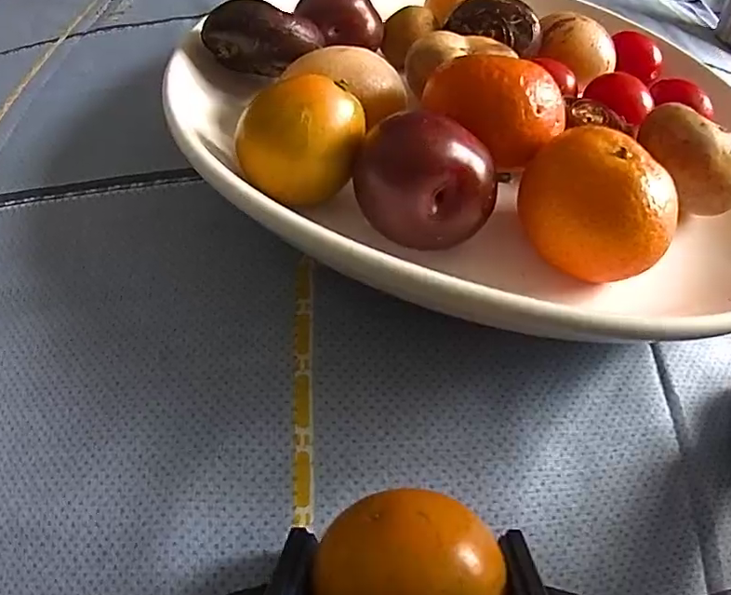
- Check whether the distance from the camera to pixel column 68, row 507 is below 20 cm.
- yes
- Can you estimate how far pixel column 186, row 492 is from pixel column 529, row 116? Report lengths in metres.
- About 0.14 m apart.
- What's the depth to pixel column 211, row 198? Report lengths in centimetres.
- The camera is 19 cm from pixel column 211, row 198.
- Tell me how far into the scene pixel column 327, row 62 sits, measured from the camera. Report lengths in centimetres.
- Its depth is about 18 cm.
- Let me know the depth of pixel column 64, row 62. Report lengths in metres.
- Maybe 0.27 m.
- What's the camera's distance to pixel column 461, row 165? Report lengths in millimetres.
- Somewhere near 147 mm.
